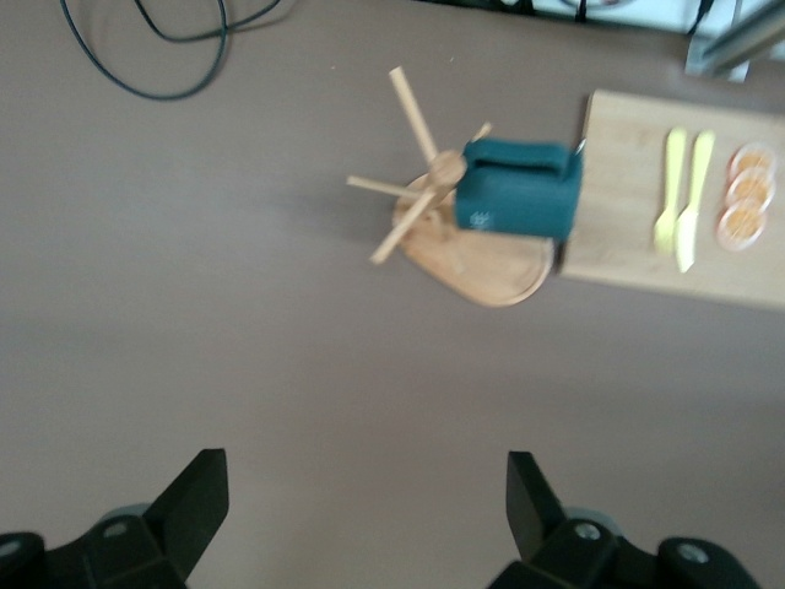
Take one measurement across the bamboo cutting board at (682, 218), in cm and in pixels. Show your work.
Actual size ~ 24.3 cm
Endpoints: (672, 293), (698, 106)
Apparent size = sqrt((698 - 672)**2 + (293 - 106)**2) = 189 px
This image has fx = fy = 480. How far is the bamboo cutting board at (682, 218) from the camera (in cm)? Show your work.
Depth = focal length * actual size / apparent size = 480 * 24.3 / 189 = 61.7 cm
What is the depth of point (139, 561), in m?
0.091
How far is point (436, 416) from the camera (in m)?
0.653
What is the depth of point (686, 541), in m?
0.100
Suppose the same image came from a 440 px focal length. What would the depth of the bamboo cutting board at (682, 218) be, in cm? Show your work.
Depth = focal length * actual size / apparent size = 440 * 24.3 / 189 = 56.6 cm
